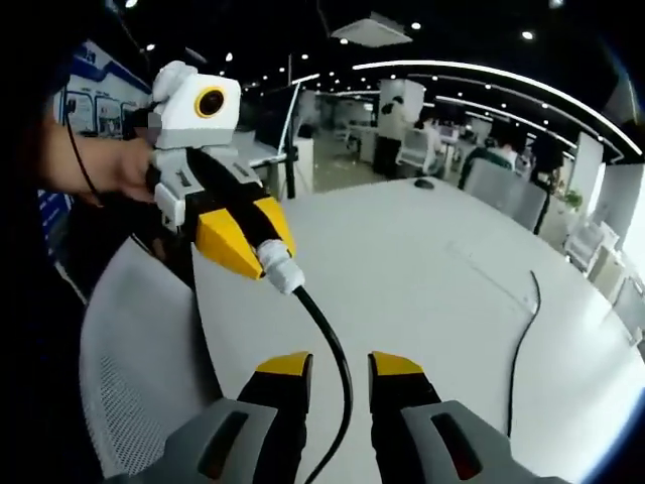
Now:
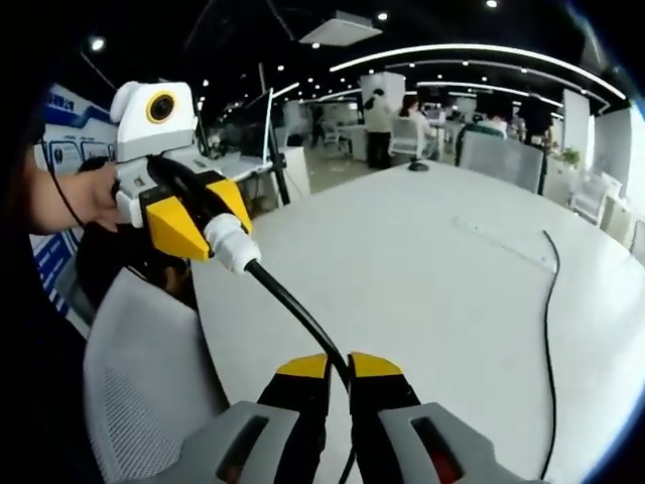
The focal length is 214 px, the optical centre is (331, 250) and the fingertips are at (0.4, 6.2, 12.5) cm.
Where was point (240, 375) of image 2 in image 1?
[233, 360]
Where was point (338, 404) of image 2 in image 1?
[320, 402]
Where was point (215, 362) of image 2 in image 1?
[208, 343]
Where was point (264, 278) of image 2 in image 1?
[307, 302]
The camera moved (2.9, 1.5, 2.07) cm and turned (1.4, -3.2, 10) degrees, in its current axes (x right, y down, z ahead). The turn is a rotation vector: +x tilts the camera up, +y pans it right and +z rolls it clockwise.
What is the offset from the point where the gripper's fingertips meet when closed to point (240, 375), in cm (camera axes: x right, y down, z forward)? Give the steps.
Match in image 1: (233, 360)
Lens distortion: too large to triangulate
Estimated depth: about 23.5 cm
Right of the camera: about -12.4 cm
Down from the camera: about 17.0 cm
From the fingertips = (right, down, depth) - fingertips = (-12.4, 17.0, 23.5) - (0.4, 6.2, 12.5) = (-12.8, 10.8, 11.0) cm
If I closed now, would that point be between the fingertips? no
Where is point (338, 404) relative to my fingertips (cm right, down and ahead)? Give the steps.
Match in image 1: (320, 402)
Lens distortion: too large to triangulate
Estimated depth: about 19.7 cm
Right of the camera: about 0.7 cm
Down from the camera: about 17.5 cm
From the fingertips = (right, down, depth) - fingertips = (0.7, 17.5, 19.7) - (0.4, 6.2, 12.5) = (0.3, 11.3, 7.2) cm
If I closed now, would that point be between the fingertips? no
